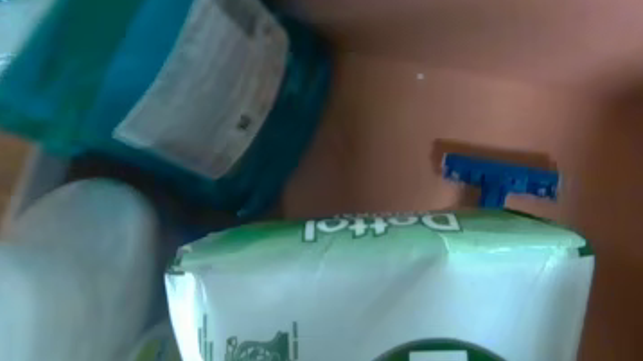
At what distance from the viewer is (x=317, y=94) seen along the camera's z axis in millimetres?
236

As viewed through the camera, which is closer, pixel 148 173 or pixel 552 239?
pixel 552 239

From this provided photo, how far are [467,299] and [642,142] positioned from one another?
6.37 inches

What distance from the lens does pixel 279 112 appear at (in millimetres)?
215

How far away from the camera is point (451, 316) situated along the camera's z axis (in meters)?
0.069

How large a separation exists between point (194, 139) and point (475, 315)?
132 mm

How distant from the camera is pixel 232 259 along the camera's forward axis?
0.237 ft

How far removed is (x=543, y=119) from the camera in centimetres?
21.3

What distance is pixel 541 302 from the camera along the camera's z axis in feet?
0.221

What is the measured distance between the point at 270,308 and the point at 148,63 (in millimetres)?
101

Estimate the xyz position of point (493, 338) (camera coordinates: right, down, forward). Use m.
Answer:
(0.021, 0.019, 0.068)

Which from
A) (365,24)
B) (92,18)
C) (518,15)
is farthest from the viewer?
(365,24)

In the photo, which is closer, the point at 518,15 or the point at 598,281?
the point at 518,15

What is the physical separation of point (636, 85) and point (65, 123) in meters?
0.170

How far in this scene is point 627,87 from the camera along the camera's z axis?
0.188 metres

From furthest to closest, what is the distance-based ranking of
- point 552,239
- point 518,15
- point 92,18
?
point 518,15
point 92,18
point 552,239

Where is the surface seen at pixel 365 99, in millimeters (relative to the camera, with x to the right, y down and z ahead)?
(18, -33, 239)

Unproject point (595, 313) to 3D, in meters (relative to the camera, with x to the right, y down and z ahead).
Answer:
(0.093, 0.045, 0.191)

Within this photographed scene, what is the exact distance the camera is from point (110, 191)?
15.5 centimetres

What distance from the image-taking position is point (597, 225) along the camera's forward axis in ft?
0.648

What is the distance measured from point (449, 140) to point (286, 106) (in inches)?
2.51

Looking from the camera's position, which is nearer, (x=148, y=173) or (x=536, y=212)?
(x=148, y=173)

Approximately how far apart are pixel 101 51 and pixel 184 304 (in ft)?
0.295
